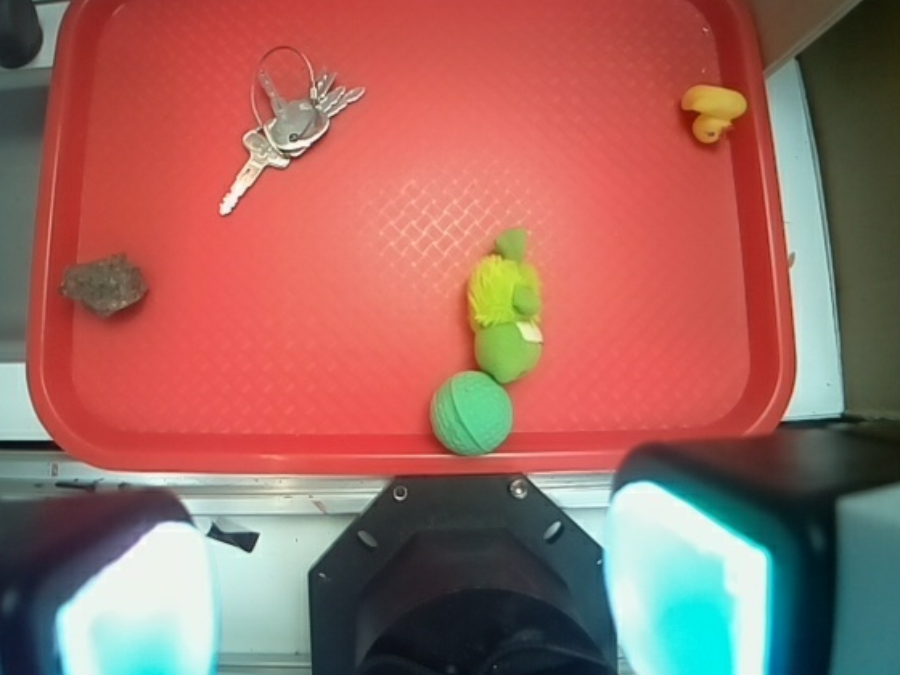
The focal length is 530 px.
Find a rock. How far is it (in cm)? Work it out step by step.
Location: (105, 283)
Opposite edges: (66, 297), (144, 277)
Size in the image = sqrt((144 - 66)^2 + (297 - 277)^2) = 81 px
Actual size ≈ 4.2 cm
Distance = focal length * actual size / size in the image = 530 * 4.2 / 81 = 27.5 cm
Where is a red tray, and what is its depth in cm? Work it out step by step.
Location: (412, 445)
Opposite edges: (39, 207), (778, 207)
Size in the image = 778 - 39 = 739 px
Actual size ≈ 39.5 cm
Distance = focal length * actual size / size in the image = 530 * 39.5 / 739 = 28.3 cm
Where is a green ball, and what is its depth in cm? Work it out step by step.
Location: (471, 412)
Opposite edges: (471, 372), (471, 455)
Size in the image = 455 - 372 = 83 px
Actual size ≈ 3.9 cm
Distance = focal length * actual size / size in the image = 530 * 3.9 / 83 = 24.9 cm
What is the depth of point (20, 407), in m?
0.283
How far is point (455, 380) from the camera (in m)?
0.253
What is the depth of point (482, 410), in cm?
24.5
